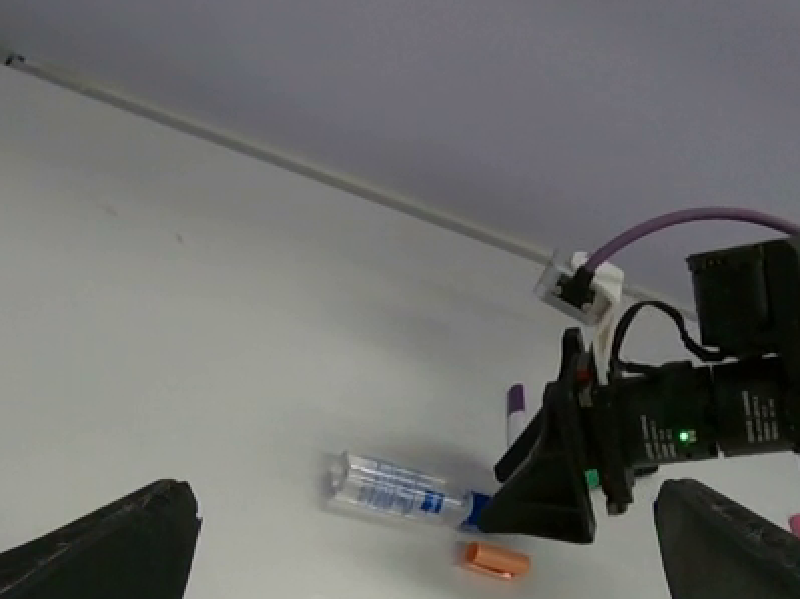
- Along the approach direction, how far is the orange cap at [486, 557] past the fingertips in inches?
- 6.3 in
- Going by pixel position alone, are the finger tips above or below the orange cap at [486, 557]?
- above
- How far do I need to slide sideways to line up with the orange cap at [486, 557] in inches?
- right: 1.0 in
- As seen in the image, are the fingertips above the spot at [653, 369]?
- no
